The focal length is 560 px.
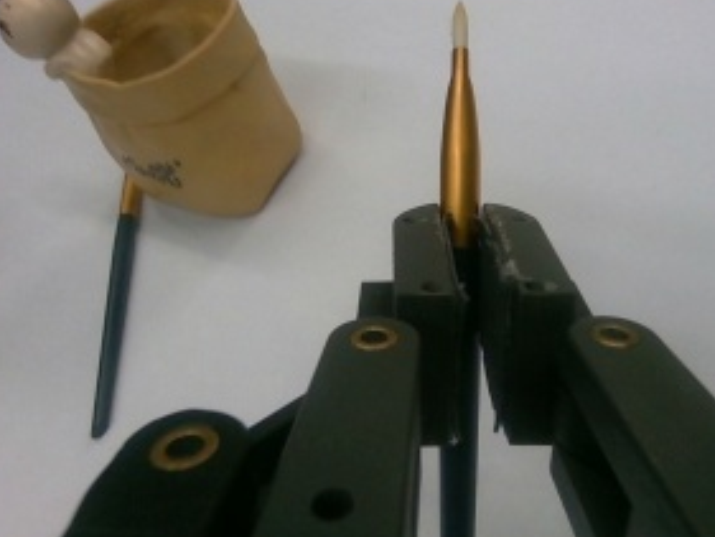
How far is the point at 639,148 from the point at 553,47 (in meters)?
0.083

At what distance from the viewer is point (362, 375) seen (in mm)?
65

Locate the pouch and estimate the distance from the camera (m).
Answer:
(189, 118), 0.216 m

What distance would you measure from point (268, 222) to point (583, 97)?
155 millimetres

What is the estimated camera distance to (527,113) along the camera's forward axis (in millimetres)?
247

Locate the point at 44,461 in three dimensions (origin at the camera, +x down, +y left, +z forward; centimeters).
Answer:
(7.1, 11.4, 21.7)

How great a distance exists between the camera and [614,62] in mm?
250

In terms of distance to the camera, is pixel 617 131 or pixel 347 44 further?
pixel 347 44

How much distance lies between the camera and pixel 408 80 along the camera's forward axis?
28.6cm

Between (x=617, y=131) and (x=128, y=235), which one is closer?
(x=617, y=131)

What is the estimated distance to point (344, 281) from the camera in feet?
0.733

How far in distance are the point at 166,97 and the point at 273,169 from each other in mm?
58

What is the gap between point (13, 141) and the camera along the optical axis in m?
0.359

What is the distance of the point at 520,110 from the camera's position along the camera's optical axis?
0.819 ft

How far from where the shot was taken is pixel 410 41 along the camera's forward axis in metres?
0.305

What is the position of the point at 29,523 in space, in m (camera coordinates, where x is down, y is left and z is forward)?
(0.088, 0.112, 0.204)

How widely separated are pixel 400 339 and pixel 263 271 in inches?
6.90

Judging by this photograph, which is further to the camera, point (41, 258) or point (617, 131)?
point (41, 258)
